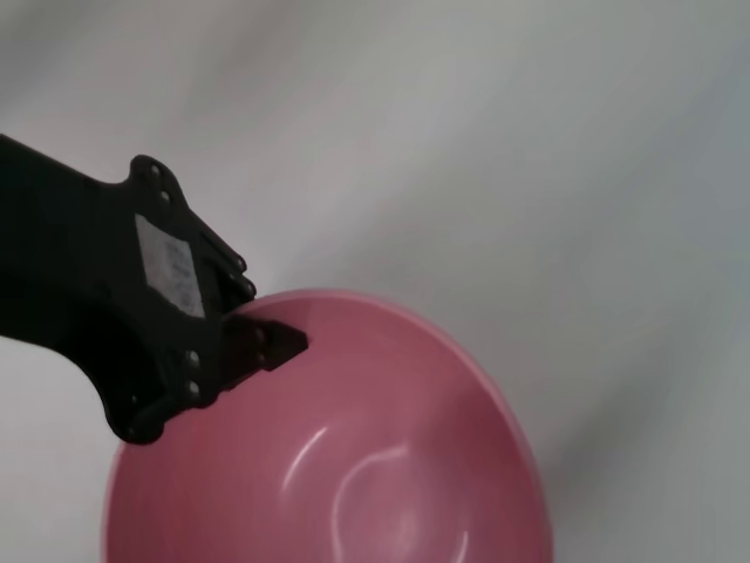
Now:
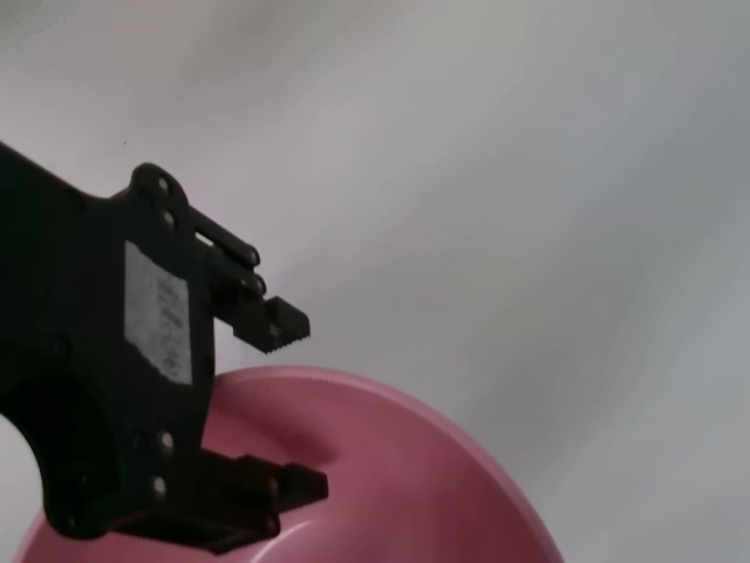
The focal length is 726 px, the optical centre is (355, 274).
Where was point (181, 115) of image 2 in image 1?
[196, 147]
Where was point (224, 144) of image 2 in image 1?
[238, 171]
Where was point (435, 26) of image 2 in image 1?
[428, 42]
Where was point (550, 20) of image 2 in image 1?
[538, 26]
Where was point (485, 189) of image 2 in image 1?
[487, 192]
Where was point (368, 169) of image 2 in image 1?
[374, 183]
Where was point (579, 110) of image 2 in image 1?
[572, 109]
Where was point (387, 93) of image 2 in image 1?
[387, 109]
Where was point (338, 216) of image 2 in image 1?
[348, 229]
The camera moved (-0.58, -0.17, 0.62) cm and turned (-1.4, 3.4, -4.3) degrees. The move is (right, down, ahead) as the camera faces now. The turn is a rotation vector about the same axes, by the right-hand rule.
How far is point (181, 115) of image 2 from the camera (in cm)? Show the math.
Match in image 1: (196, 147)
Lens distortion: small
With the camera's turn undone = (196, 147) rotated by (1.4, -3.4, 4.3) degrees = (160, 113)
Parallax in x = 160 - 181 = -21 px
Pixels from centre = 160 - 355 = -195 px
Depth = (focal length · move right - pixels from centre · move ahead) / parallax = (726 · (-0.58) - (-195) · 0.62) / (-21) = (-421.08 - (-120.9)) / (-21) = -300.18 / (-21) = 14.3 cm
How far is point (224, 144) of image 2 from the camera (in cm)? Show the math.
Match in image 1: (238, 171)
Lens distortion: small
With the camera's turn undone = (238, 171) rotated by (1.4, -3.4, 4.3) degrees = (202, 141)
Parallax in x = 202 - 224 = -22 px
Pixels from centre = 202 - 355 = -153 px
Depth = (focal length · move right - pixels from centre · move ahead) / parallax = (726 · (-0.58) - (-153) · 0.62) / (-22) = (-421.08 - (-94.86)) / (-22) = -326.22 / (-22) = 14.8 cm
